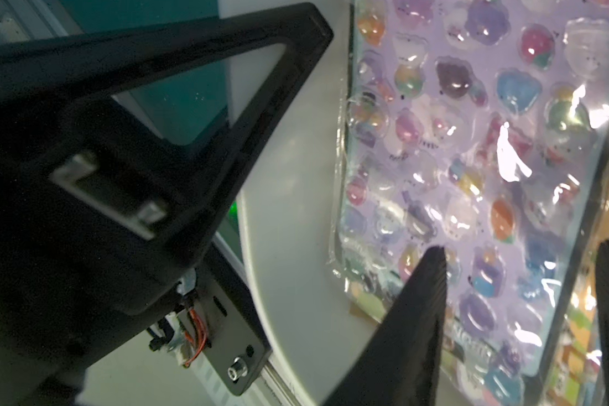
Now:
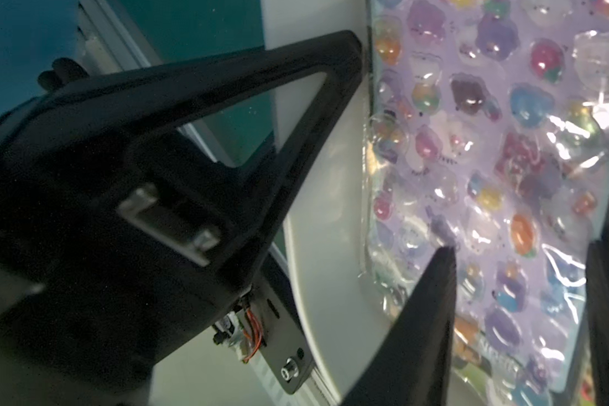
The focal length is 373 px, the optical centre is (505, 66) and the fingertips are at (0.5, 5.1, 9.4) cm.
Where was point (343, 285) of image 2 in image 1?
[305, 270]
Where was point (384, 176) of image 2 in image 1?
[360, 160]
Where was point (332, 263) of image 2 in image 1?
[292, 244]
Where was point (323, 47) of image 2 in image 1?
[282, 18]
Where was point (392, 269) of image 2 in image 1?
[364, 255]
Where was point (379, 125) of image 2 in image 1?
[357, 107]
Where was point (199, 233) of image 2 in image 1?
[144, 205]
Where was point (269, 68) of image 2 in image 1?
[223, 37]
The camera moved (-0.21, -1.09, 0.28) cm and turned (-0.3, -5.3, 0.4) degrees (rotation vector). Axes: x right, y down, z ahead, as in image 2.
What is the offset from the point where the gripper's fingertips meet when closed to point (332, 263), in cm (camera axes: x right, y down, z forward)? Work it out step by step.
Same point in image 1: (292, 244)
Lens distortion: small
With the camera's turn undone = (292, 244) rotated by (0.3, 5.3, -0.4) degrees = (337, 235)
Disparity in y = 235 - 263 = -28 px
Pixels from centre = 235 - 66 = 169 px
Depth = (focal length * move down - pixels from centre * move ahead) / disparity = (373 * (-1.09) - 169 * 0.28) / (-28) = (-406.57 - 47.32) / (-28) = -453.89 / (-28) = 16.2 cm
Right of the camera ≈ -7.6 cm
Down from the camera ≈ 8.0 cm
From the fingertips = (right, down, depth) - fingertips = (-7.6, 8.0, 16.2) - (0.5, 5.1, 9.4) = (-8.1, 2.9, 6.8) cm
Between the fingers? no
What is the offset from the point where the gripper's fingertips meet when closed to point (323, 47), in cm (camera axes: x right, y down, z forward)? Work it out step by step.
Same point in image 1: (282, 18)
Lens distortion: small, but non-square pixels can throw off triangulation
Estimated depth ≈ 12.6 cm
Right of the camera = (x - centre x) * depth / focal length = (323 - 505) * 12.6 / 373 = -6.1 cm
Down from the camera = (y - centre y) * depth / focal length = (47 - 66) * 12.6 / 373 = -0.6 cm
From the fingertips = (right, down, depth) - fingertips = (-6.1, -0.6, 12.6) - (0.5, 5.1, 9.4) = (-6.6, -5.7, 3.2) cm
Between the fingers? no
